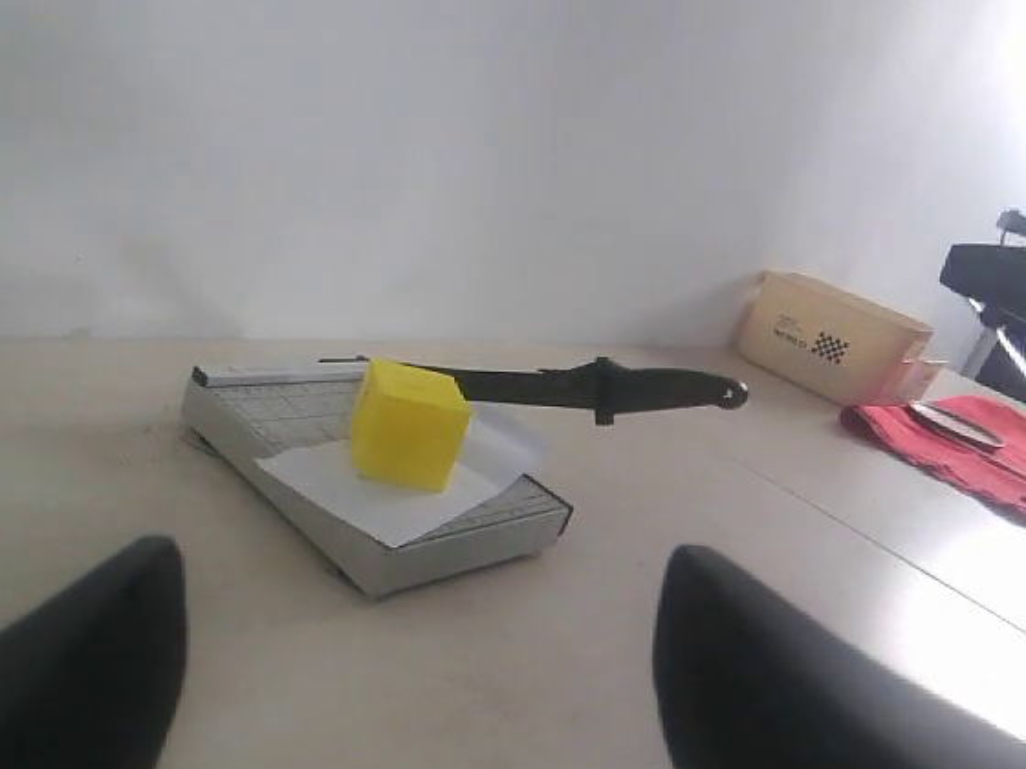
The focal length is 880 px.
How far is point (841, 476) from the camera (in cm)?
99.2
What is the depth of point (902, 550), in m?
0.847
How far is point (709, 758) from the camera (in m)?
0.104
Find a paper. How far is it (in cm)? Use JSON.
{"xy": [502, 449], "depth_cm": 64.2}
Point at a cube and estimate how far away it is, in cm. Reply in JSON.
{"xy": [413, 412], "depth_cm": 55.2}
